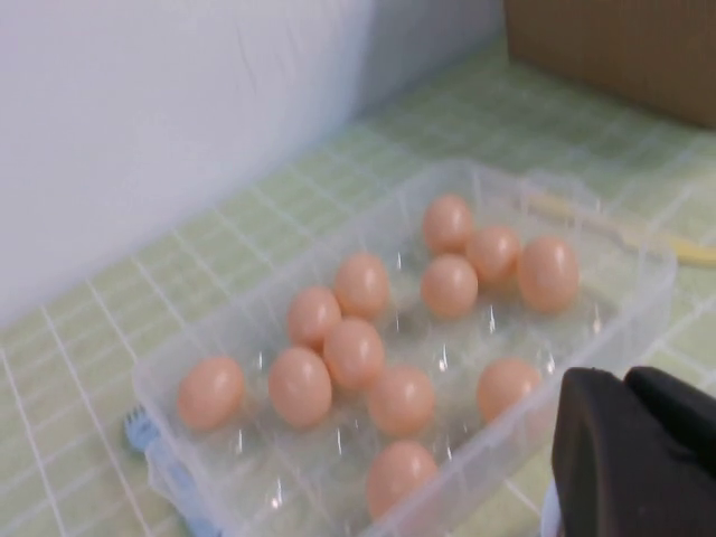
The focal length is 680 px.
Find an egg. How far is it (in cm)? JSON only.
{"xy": [209, 394], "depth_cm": 47.2}
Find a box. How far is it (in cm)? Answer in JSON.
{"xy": [644, 50], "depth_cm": 65.3}
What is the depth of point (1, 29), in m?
0.56
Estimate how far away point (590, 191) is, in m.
0.61
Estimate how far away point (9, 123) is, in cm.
59.5
